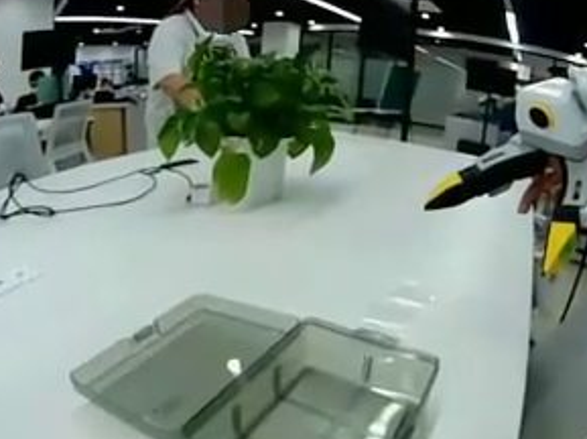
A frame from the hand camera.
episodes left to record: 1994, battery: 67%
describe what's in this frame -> A white table in an office holds an open clear plastic box, a potted plant and a black cable, with a robot arm at the right and a person behind the table.
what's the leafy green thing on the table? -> A potted plant.
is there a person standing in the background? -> Yes, there is.
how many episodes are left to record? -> There are 1994 episodes left to record.
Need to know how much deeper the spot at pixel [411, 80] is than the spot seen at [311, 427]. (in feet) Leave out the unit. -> 6.0
